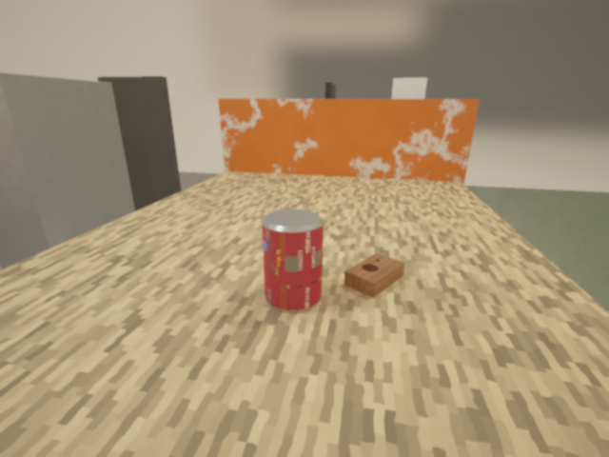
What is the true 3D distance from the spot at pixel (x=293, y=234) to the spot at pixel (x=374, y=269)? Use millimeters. 168
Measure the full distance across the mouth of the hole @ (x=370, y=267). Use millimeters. 24
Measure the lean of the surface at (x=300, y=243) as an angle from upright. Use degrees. 0
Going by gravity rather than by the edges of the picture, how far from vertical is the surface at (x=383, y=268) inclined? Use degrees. 90
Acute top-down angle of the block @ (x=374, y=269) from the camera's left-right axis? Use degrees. 47
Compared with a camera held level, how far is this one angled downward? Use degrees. 21
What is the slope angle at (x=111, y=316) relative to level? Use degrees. 0
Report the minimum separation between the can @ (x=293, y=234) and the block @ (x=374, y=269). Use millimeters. 39
